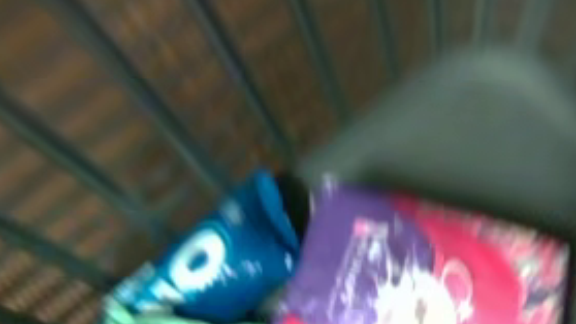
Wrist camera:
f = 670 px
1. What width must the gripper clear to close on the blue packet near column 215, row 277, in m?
Probably around 0.049 m.
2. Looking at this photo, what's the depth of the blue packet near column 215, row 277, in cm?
Close to 32.5 cm.
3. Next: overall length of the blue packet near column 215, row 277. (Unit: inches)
About 3.7 in.
